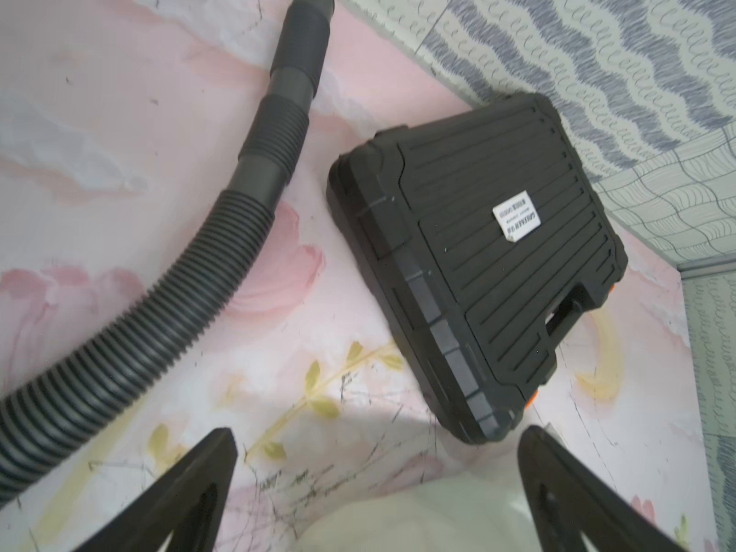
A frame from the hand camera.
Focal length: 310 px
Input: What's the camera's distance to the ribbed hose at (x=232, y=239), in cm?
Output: 22.9
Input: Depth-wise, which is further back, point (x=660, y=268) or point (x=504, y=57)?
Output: point (x=660, y=268)
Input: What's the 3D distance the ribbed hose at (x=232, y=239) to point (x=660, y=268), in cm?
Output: 84.3
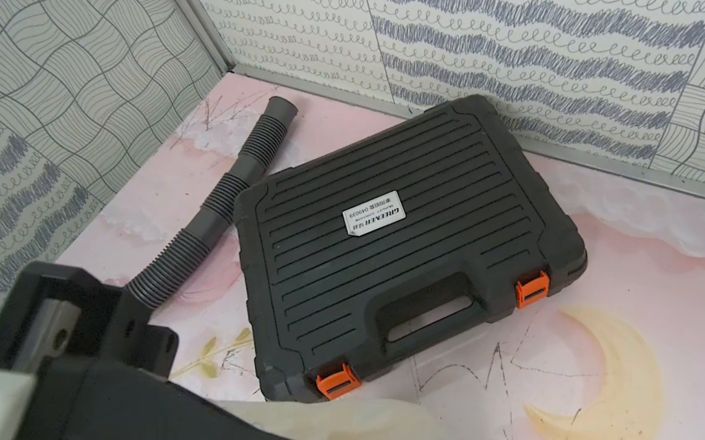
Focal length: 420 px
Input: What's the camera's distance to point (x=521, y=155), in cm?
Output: 48.1
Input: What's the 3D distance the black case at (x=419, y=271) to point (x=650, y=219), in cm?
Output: 30.6
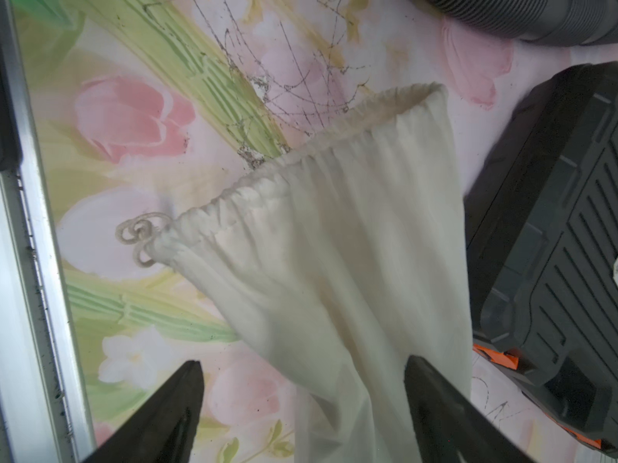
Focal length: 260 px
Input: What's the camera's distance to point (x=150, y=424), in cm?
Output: 6.5
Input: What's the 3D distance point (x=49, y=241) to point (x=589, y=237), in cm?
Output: 42.2
